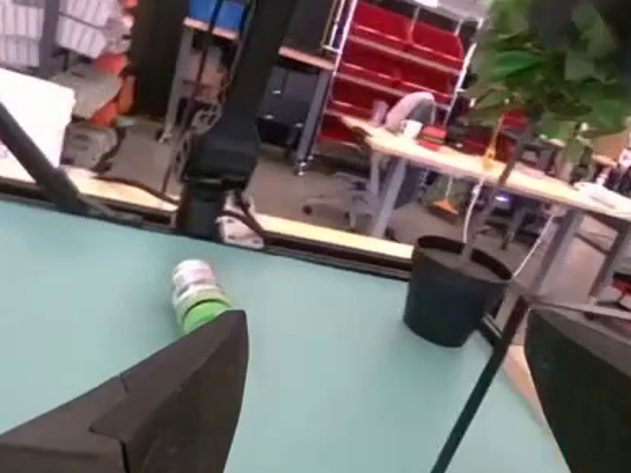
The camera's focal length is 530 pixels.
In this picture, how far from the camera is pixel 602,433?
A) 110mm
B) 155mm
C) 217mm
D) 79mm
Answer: D)
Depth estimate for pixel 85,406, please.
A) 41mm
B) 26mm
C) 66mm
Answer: C)
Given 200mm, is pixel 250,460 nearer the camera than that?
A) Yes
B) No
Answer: B)
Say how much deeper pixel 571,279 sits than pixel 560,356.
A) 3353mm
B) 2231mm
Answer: A)
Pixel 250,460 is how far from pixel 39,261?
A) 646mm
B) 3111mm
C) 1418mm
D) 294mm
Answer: D)
